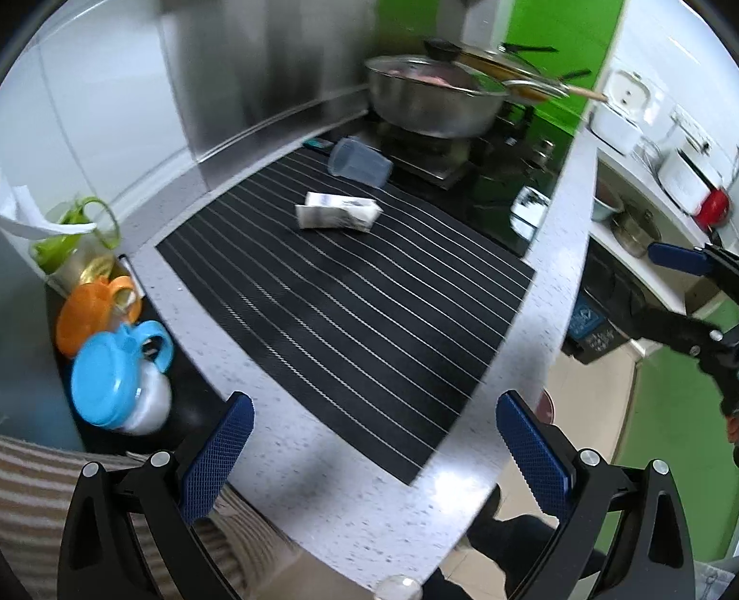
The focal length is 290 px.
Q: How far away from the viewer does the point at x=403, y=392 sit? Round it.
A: around 26 cm
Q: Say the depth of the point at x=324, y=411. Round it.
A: around 24 cm
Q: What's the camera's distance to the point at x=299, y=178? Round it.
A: around 41 cm
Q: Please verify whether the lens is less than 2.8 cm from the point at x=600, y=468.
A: no
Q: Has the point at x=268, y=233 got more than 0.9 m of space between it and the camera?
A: no
